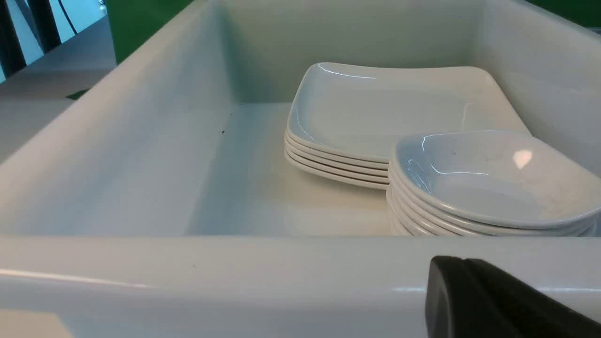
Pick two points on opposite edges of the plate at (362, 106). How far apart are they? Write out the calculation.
Real span ≈ 23.1 cm
Edge pixels: (290, 110), (519, 117)
Span in the image = √((519 - 290)² + (117 - 110)²) = 229 px
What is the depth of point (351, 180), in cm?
39.1
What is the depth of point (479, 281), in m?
0.08
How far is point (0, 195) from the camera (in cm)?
17.9
